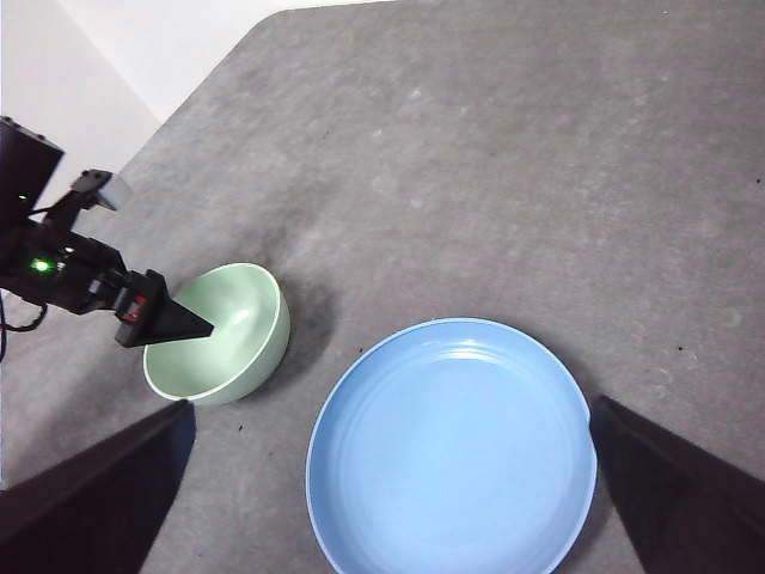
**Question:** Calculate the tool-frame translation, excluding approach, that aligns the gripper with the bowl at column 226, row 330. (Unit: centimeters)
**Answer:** Left: 16.3 cm, down: 16.2 cm.

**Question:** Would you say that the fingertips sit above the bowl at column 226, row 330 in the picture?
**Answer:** No.

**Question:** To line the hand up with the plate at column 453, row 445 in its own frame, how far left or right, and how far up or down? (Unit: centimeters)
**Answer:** Right: 4.3 cm, down: 17.1 cm.

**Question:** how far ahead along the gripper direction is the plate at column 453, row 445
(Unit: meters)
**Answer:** 0.210 m.

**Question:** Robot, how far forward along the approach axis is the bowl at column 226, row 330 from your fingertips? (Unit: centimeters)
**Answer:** 37.5 cm.

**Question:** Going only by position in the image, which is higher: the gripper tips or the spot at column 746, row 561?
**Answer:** The gripper tips.

